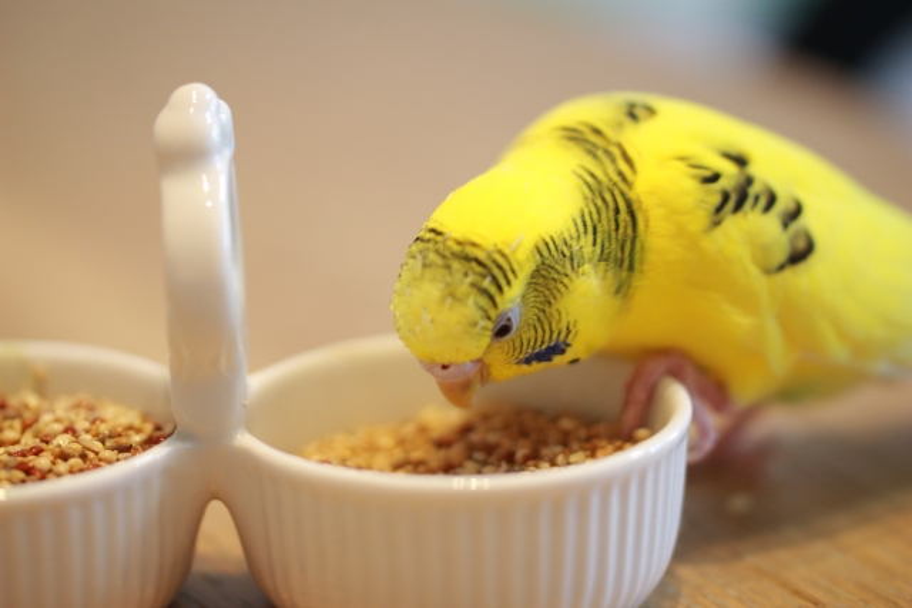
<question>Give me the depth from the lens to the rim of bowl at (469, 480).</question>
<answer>It's 188 mm away.</answer>
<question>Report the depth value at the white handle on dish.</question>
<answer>Its depth is about 188 mm.</answer>
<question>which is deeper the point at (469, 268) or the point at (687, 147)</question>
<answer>The point at (687, 147), by depth.</answer>
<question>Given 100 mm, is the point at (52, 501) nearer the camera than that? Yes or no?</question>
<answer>No</answer>
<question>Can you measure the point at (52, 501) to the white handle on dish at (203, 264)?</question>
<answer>Best guess: 40 mm.</answer>
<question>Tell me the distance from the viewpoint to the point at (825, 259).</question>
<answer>Somewhere near 241 mm.</answer>
